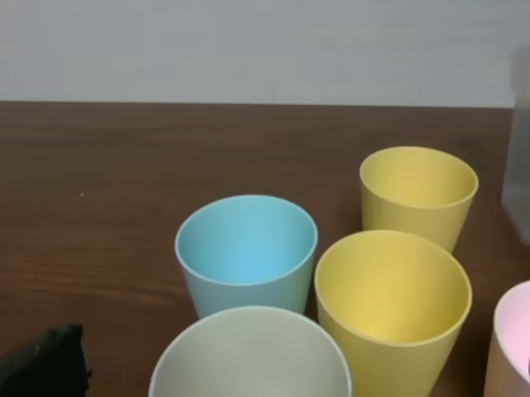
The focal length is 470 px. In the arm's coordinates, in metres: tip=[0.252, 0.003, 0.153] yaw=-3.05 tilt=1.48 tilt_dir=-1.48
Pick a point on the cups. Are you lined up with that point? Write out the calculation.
Cups: pixel (297, 387)
Going straight down, the gripper lands: below the image
Gap right in the image ≈ 0.003 m
Gap up in the image ≈ 0.073 m
Image right, in the arm's axes = (cos(yaw), sin(yaw)) = (cos(-3.05), sin(-3.05)) = (-0.996, -0.091)
Image up, in the arm's axes = (-sin(yaw), cos(yaw)) = (0.091, -0.996)
Move = gap right × image right + gap up × image up = 0.003 × (-0.996, -0.091) + 0.073 × (0.091, -0.996) = (0.004, -0.073) m
New position = tip + move = (0.252, 0.003) + (0.004, -0.073) = (0.256, -0.070) m
Length of the move = √(0.004² + (-0.073)²) = 0.073 m
Lined up (within 0.02 m)? 0.073 ≥ 0.02, so no
